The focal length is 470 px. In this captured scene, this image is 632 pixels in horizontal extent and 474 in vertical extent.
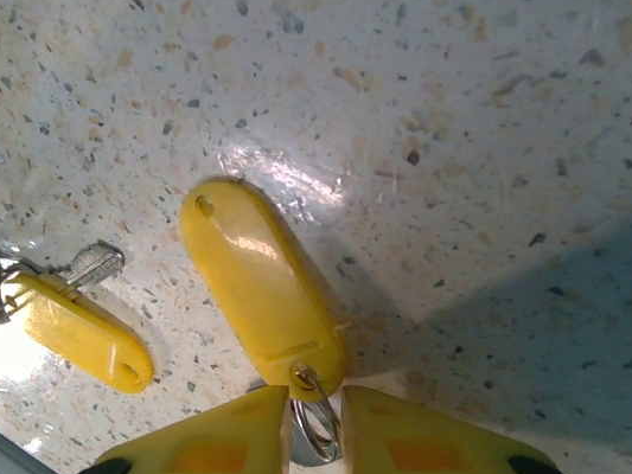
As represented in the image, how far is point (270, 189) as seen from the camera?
0.273 ft

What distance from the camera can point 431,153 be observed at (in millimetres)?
70

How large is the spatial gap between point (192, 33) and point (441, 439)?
7.6cm

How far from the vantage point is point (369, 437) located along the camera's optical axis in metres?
0.069

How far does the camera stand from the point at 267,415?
7.6 centimetres

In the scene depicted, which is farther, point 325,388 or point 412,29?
point 325,388

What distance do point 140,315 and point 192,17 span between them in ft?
0.232

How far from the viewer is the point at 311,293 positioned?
8.8 centimetres

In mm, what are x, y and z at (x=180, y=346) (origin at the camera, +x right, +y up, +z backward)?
(-33, -27, -112)

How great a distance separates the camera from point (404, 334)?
8.5 cm

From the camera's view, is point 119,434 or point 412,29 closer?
point 412,29

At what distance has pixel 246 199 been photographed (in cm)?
8.4

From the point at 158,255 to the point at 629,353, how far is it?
3.50 inches

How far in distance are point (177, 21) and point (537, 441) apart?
0.316 ft

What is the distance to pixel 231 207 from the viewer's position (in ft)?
0.280

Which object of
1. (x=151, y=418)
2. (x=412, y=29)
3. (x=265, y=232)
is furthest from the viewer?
(x=151, y=418)

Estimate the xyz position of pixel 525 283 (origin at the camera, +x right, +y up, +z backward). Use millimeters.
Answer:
(33, -7, -72)

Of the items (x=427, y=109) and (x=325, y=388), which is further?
(x=325, y=388)

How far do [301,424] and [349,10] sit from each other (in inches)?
3.28

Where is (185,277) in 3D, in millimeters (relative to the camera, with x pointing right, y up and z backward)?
(-29, -9, -101)

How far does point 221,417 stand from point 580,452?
0.062m

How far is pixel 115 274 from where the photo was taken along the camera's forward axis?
4.33 inches

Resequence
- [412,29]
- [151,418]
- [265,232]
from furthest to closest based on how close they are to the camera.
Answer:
[151,418], [265,232], [412,29]
